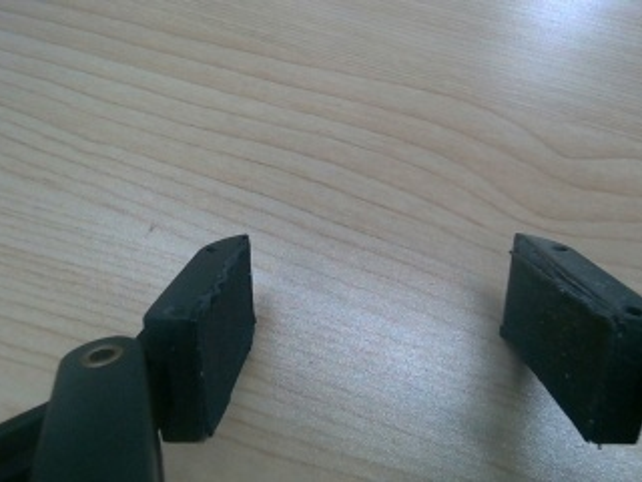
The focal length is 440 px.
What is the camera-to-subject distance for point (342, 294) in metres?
0.113

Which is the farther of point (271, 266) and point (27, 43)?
point (27, 43)

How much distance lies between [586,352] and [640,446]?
0.136ft

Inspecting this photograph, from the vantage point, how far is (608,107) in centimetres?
14.0

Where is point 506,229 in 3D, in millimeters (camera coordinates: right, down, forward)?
(52, -3, 119)

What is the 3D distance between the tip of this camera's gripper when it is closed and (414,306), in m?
0.014

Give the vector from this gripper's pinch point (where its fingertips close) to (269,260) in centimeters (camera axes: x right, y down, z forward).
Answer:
(-2.8, -0.1, 0.7)

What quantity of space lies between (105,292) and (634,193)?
15.1cm

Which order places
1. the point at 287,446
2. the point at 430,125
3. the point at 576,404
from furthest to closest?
the point at 430,125
the point at 287,446
the point at 576,404

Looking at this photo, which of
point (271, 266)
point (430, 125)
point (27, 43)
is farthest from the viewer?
point (27, 43)

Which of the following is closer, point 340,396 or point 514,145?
point 340,396

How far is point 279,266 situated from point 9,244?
0.077 m

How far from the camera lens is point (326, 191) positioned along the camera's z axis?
5.08 inches

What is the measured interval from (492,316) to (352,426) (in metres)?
0.044

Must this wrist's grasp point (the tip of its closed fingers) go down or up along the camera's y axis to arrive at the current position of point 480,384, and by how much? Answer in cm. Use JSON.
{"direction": "down", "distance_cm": 2.7}

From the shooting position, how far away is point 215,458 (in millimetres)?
96

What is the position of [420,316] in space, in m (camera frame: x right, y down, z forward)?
(0.025, 0.019, 0.109)

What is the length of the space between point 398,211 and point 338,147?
0.098 ft

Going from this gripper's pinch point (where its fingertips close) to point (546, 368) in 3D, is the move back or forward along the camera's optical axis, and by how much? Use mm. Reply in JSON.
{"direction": "back", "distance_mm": 35}

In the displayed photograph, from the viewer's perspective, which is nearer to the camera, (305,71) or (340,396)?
(340,396)

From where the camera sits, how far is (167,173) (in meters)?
0.135

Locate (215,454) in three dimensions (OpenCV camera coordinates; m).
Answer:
(-0.023, 0.047, 0.096)

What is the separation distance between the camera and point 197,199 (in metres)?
0.130

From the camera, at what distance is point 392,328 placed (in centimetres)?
10.8

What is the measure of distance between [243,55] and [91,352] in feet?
0.421

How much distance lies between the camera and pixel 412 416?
97 millimetres

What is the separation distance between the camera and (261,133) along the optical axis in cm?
14.1
